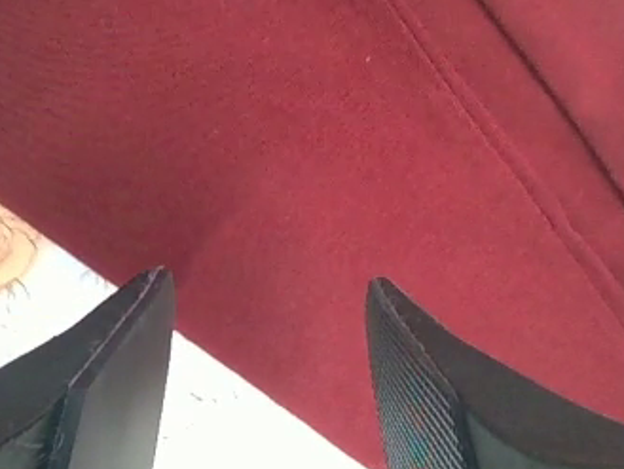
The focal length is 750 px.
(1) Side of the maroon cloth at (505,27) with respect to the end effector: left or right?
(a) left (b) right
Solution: b
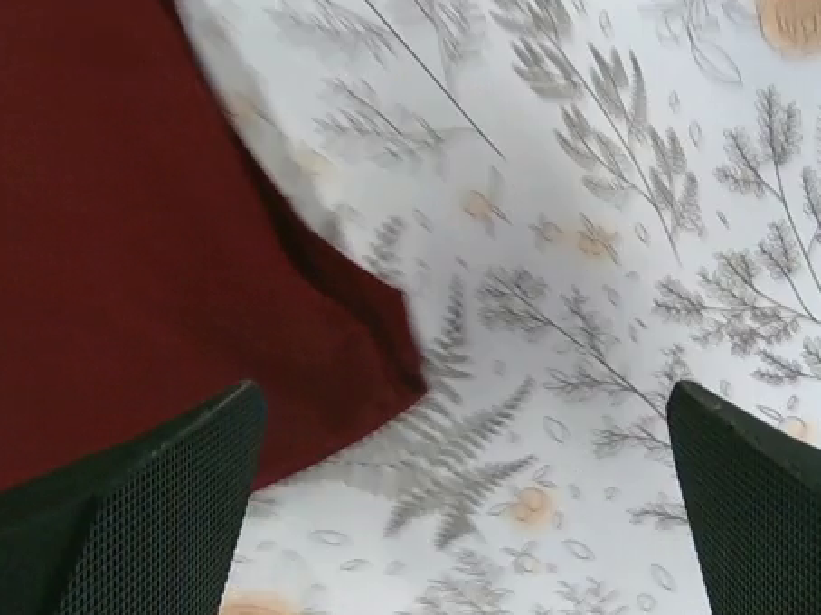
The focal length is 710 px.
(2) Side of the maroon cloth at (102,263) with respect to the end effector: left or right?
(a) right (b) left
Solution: b
